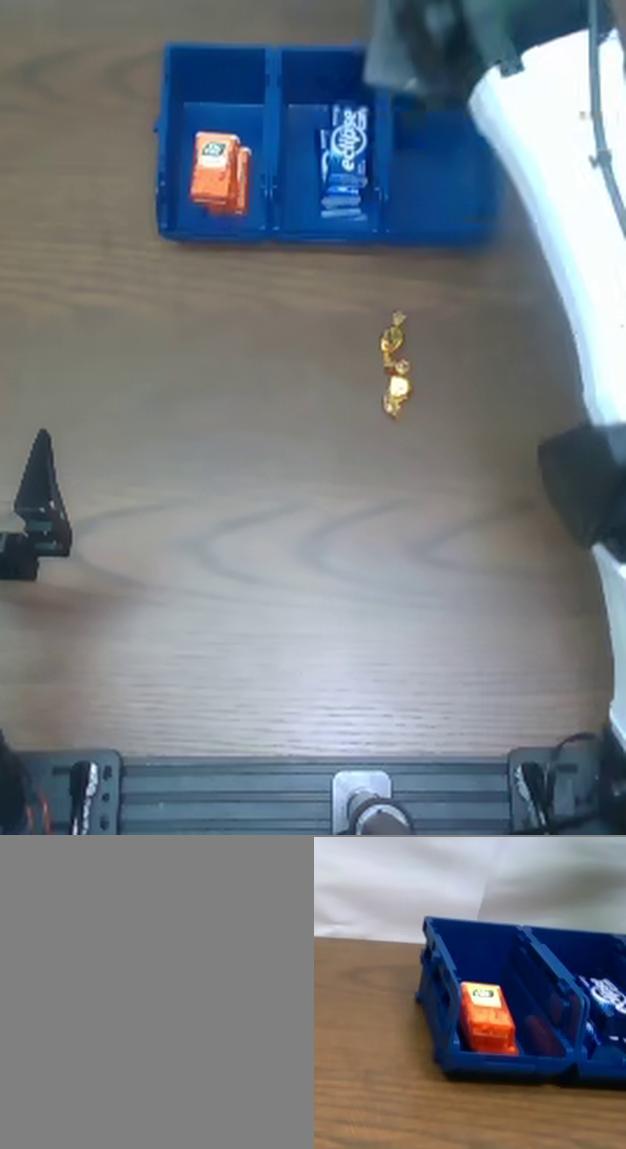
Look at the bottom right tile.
Question: How far off is the tray at (466, 1057) from whoever took this picture?
Answer: 15.2 inches

Question: Distance, the point at (623, 955) to the tray at (466, 1057)?
Answer: 8.5 inches

Question: The point at (412, 1092) — depth?
Answer: 14.9 inches

Question: How far is the point at (623, 955) from me, looking through this camera?
Answer: 20.6 inches

Question: Along the viewing direction, how far away is the point at (595, 1083)?
Answer: 17.1 inches

Question: Need to know how much deeper the point at (334, 848) is than the point at (545, 1023).
Answer: 4.7 inches

Question: how far away is the point at (320, 843) from the camera in this shot
Answer: 21.5 inches

Question: I'd like to know the distance between the point at (545, 1023) and the point at (320, 843).
Answer: 12.9 inches

